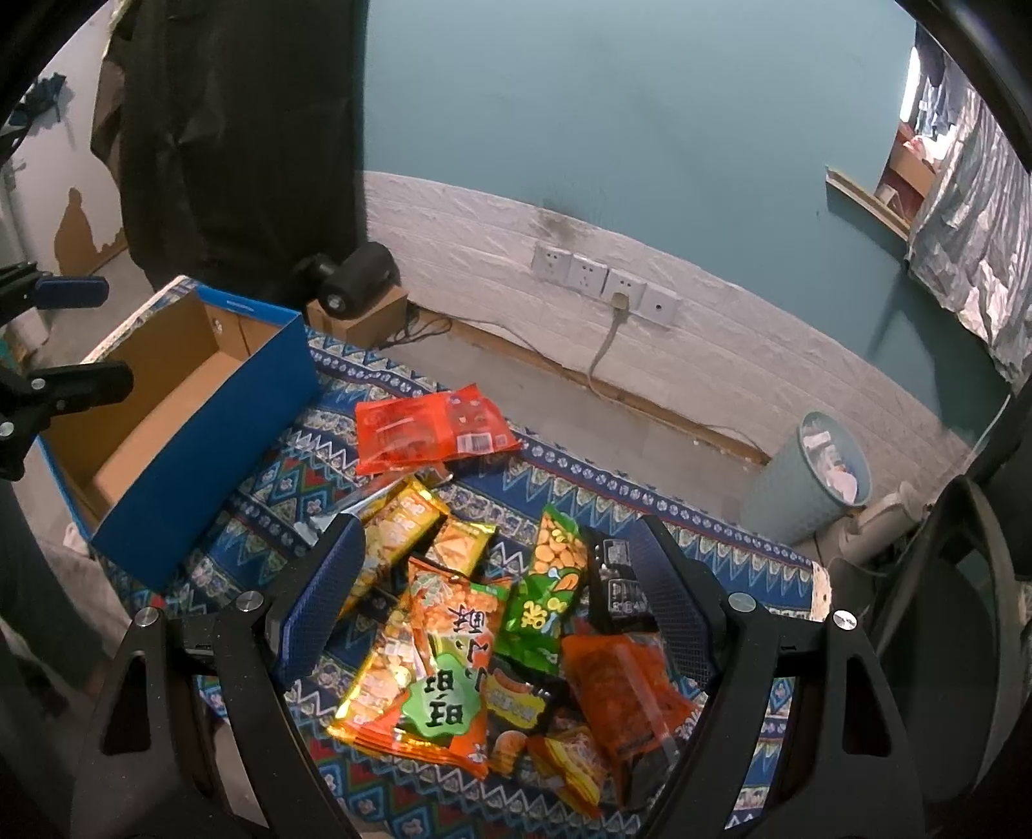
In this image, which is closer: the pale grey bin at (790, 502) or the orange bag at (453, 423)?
The closer one is the orange bag.

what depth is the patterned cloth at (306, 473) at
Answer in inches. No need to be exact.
Maybe 14 in.

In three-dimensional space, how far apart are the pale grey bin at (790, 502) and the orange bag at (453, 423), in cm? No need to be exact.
72 cm

